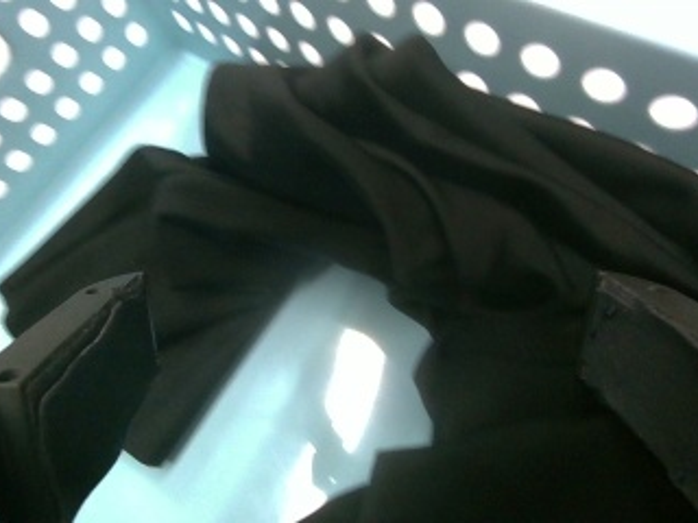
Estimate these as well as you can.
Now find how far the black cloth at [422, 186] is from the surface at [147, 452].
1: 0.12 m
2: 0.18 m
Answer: 1: 0.12 m
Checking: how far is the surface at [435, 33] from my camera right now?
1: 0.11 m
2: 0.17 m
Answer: 1: 0.11 m
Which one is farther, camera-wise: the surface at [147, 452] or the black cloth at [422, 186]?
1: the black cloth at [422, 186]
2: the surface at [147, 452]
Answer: 2: the surface at [147, 452]
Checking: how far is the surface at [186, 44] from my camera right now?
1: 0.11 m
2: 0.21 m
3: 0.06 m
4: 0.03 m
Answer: 2: 0.21 m
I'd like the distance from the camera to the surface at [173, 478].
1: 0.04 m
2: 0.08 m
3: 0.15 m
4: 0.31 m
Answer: 3: 0.15 m
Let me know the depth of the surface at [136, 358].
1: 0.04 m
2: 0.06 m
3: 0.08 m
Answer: 3: 0.08 m
